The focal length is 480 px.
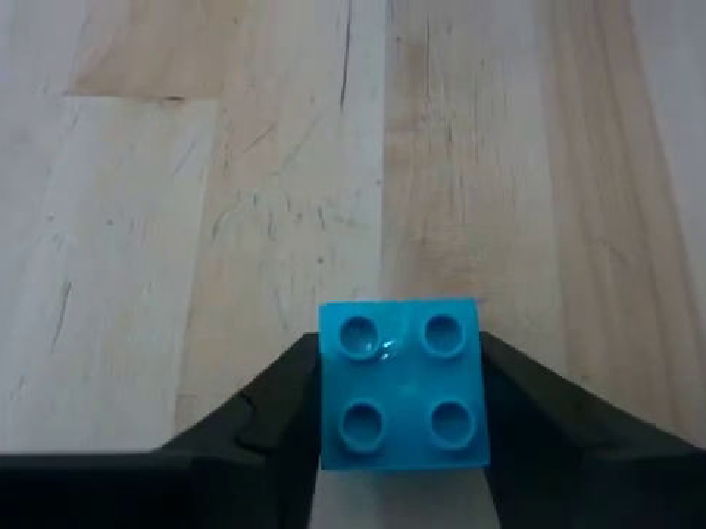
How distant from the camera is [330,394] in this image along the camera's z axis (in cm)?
8.9

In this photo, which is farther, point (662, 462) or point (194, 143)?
point (194, 143)

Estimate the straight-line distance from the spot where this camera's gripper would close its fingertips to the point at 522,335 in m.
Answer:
0.03

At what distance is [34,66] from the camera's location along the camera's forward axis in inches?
5.28

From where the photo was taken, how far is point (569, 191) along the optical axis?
0.12 m

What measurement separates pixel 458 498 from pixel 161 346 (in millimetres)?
75

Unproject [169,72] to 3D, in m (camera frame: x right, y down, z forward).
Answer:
(-0.051, -0.054, 0.133)

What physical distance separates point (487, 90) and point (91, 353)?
4.81 inches

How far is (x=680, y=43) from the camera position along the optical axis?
0.14 meters

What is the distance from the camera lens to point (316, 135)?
12.8 cm

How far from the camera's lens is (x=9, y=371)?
110mm

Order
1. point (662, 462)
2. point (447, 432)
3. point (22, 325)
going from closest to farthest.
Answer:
point (662, 462)
point (447, 432)
point (22, 325)

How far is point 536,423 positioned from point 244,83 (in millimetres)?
112

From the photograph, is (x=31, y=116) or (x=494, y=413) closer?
(x=494, y=413)

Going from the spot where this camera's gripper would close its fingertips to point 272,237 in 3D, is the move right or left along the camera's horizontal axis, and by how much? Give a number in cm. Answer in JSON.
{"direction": "left", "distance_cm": 3.0}

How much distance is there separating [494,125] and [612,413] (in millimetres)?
85

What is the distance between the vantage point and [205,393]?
108 millimetres

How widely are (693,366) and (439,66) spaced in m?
0.10

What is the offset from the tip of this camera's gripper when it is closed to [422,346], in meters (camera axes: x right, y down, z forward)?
(0.003, -0.005, -0.019)

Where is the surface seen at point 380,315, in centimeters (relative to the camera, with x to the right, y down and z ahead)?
(0.5, 1.0, 9.3)

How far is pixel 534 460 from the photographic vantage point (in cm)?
7.3

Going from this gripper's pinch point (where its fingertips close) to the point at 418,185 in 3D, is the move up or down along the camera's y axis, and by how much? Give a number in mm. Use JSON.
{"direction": "up", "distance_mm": 40}

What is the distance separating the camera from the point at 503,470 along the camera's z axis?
8.5 cm

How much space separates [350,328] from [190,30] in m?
0.10

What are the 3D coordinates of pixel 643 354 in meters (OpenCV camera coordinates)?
(0.068, 0.021, 0.111)

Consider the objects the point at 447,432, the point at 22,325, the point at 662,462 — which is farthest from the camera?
the point at 22,325

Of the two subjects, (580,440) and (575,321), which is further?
(575,321)
